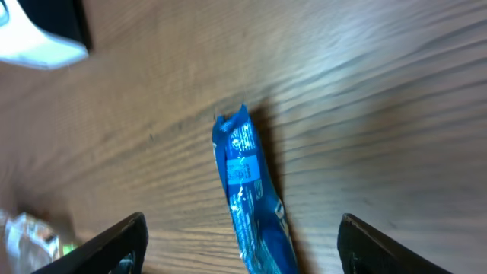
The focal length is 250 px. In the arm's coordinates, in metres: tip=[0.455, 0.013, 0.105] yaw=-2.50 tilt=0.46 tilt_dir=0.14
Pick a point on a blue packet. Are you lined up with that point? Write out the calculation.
Blue packet: pixel (256, 206)
Going straight down, the gripper lands at: (297, 152)
Error right in the image ≈ -0.020 m
Error up in the image ≈ -0.032 m
Image right, in the arm's axes = (cos(yaw), sin(yaw)) = (cos(-2.50), sin(-2.50)) = (-0.801, -0.598)
Image up, in the arm's axes = (-sin(yaw), cos(yaw)) = (0.598, -0.801)
Move = error right * image right + error up * image up = -0.020 * (-0.801, -0.598) + (-0.032) * (0.598, -0.801) = (-0.003, 0.038) m
New position = tip + move = (0.455, 0.013) + (-0.003, 0.038) = (0.452, 0.051) m
Distance to move = sqrt((-0.003)^2 + 0.038^2) = 0.038 m
Lined up (within 0.02 m)? 0.038 >= 0.02, so no
